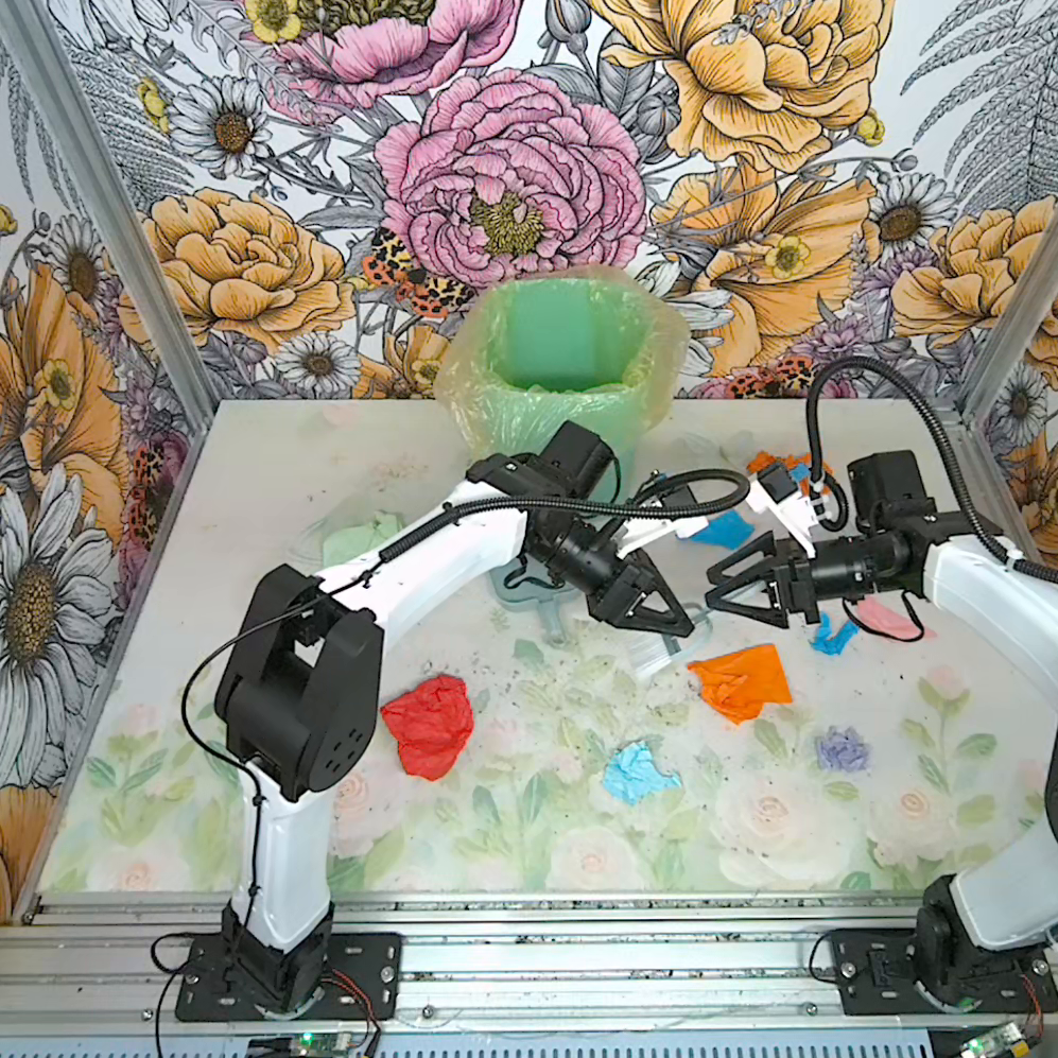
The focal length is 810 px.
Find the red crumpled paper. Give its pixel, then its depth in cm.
(431, 722), 88.7 cm
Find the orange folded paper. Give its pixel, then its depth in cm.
(740, 684), 91.3 cm
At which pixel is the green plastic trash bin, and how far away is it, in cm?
(604, 353), 109.2 cm
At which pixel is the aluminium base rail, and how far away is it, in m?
(571, 985), 0.763 m
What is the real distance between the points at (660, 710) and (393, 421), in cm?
59.4
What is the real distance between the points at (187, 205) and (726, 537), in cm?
80.7
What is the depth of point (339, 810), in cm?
85.3
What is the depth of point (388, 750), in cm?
88.3
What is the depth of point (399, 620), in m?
0.546
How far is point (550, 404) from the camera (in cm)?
88.2
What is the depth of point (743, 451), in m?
1.188
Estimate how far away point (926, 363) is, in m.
1.236
